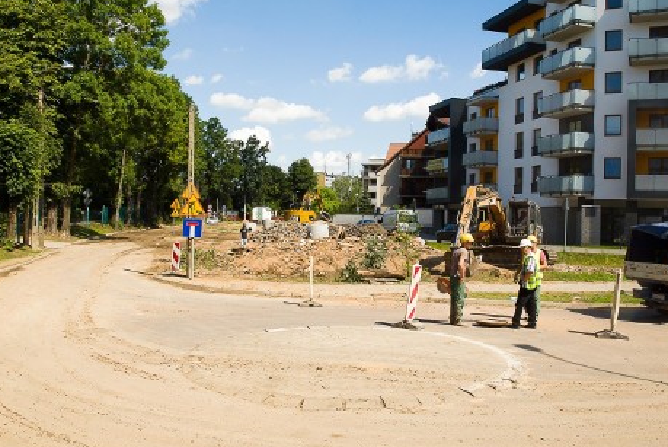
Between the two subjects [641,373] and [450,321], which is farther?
[450,321]

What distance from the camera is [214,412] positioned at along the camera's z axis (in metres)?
7.09

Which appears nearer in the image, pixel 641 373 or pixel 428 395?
pixel 428 395

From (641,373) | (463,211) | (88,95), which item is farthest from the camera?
(88,95)

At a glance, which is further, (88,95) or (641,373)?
(88,95)

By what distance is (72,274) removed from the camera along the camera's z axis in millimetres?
23956

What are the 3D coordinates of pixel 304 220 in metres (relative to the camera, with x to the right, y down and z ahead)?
(-3.06, -0.31, 68.27)

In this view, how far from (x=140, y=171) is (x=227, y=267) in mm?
52081

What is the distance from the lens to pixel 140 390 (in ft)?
26.2

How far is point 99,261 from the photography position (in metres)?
29.9

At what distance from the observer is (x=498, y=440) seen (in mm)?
6289

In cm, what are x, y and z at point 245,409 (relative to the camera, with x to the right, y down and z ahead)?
(-99, 207, 724)

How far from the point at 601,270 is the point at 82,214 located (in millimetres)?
57595

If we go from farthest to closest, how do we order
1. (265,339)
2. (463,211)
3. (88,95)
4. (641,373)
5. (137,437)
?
(88,95) → (463,211) → (265,339) → (641,373) → (137,437)

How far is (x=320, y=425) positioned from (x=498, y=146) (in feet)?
178

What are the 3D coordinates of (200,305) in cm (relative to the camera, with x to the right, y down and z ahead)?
(-350, 213, 1704)

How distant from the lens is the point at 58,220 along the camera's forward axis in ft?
175

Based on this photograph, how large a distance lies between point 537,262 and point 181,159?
62.3 metres

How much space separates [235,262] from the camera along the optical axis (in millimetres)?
27417

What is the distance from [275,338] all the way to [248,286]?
10176 millimetres

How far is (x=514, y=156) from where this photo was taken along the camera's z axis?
55.1 meters

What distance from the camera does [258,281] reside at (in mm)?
23090

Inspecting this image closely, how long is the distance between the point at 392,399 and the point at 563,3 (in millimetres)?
47972
